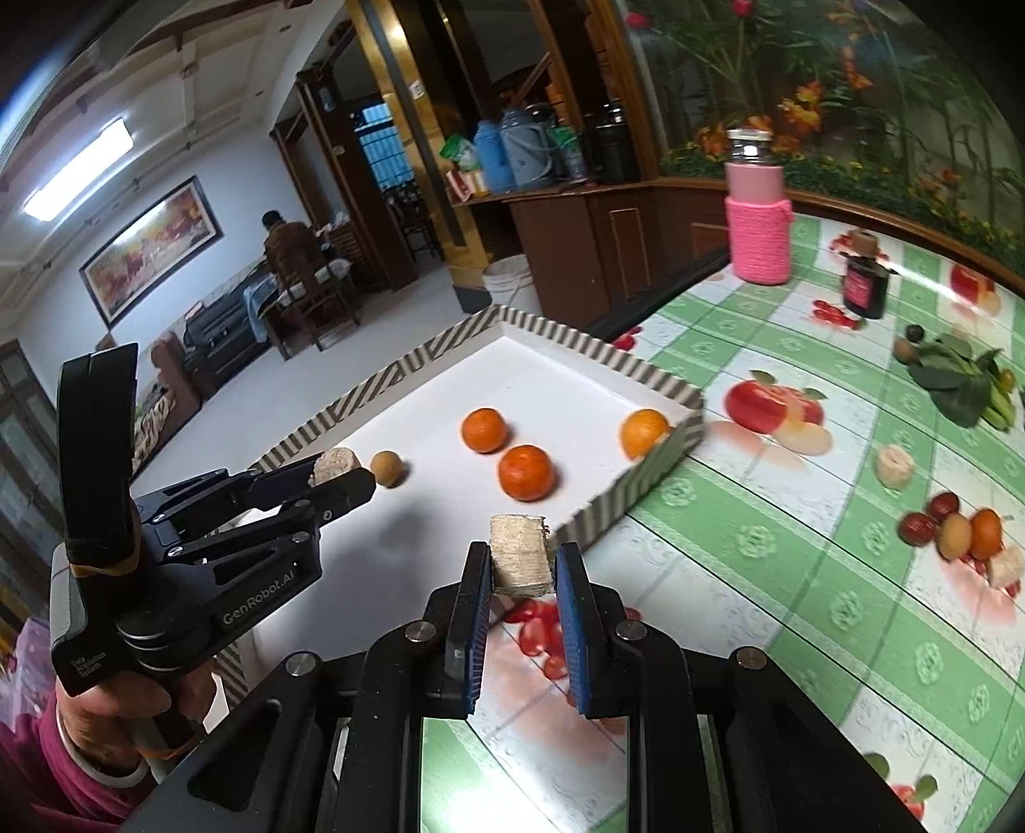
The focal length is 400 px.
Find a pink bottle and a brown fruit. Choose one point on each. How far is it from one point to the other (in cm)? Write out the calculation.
Pink bottle: pixel (757, 217), depth ≈ 30.7 cm
Brown fruit: pixel (386, 468), depth ≈ 26.2 cm
Difference in the image plane ≈ 43.7 cm
Depth difference = 30.7 - 26.2 = 4.5 cm
Total distance = sqrt(difference in the image plane^2 + depth difference^2) = sqrt(43.7^2 + 4.5^2) = 43.9 cm
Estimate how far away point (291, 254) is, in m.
2.33
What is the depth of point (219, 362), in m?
3.22
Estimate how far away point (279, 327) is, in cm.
297.6
